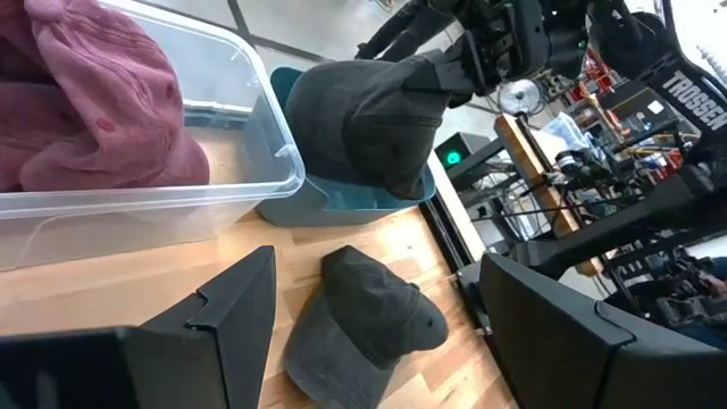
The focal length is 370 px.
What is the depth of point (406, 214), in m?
0.742
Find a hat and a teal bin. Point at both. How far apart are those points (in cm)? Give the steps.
Hat: pixel (369, 322), depth ≈ 44.0 cm
Teal bin: pixel (297, 209), depth ≈ 44.8 cm
Gap across the image ≈ 16.1 cm
Depth gap = 44.8 - 44.0 = 0.8 cm
Distance = √(gap across the image² + depth gap²) = √(16.1² + 0.8²) = 16.1 cm
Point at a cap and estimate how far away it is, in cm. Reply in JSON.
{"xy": [92, 109], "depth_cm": 19.1}
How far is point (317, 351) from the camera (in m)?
0.416
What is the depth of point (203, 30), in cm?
35.1
